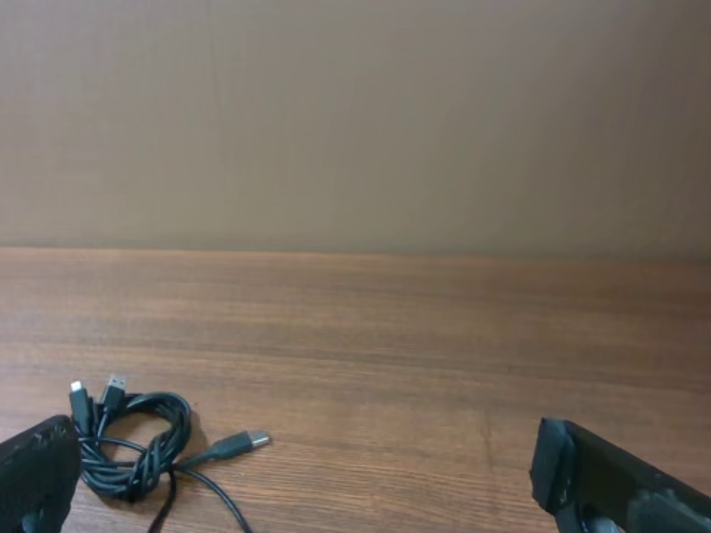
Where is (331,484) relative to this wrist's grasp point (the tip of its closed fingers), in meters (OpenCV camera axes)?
(-0.008, 0.106, 0.214)

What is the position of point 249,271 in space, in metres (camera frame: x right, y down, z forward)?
(-0.134, 0.006, 0.594)

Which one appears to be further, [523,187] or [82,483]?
[523,187]

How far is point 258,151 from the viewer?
0.61 meters

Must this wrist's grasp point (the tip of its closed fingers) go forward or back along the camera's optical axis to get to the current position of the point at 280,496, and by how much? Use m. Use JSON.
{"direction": "forward", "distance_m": 0.205}

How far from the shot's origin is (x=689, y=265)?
600mm

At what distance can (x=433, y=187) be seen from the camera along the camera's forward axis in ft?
2.01

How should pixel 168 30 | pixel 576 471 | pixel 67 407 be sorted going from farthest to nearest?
pixel 168 30 > pixel 67 407 > pixel 576 471

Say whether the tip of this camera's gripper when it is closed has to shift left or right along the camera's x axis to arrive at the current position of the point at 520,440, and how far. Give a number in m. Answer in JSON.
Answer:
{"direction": "right", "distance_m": 0.124}

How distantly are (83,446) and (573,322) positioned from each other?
44.0cm

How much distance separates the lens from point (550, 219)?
623mm

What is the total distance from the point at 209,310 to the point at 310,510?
27.1cm

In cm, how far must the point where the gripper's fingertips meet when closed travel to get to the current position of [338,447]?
26.0

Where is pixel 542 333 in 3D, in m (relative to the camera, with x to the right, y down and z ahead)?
(0.175, 0.063, 0.468)

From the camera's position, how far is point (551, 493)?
95 mm

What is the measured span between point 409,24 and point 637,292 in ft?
1.26

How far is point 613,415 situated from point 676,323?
0.17 m

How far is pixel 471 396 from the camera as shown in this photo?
38.8 cm

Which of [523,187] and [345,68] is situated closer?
[345,68]

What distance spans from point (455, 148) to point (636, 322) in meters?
0.27

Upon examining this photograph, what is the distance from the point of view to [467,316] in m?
0.50

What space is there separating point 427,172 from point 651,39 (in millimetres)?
265

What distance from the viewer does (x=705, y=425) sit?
1.190ft

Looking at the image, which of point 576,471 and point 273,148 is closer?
point 576,471

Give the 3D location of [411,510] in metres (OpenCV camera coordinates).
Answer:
(0.033, 0.148, 0.294)

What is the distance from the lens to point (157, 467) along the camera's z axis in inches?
11.41

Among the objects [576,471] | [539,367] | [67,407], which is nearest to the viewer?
[576,471]
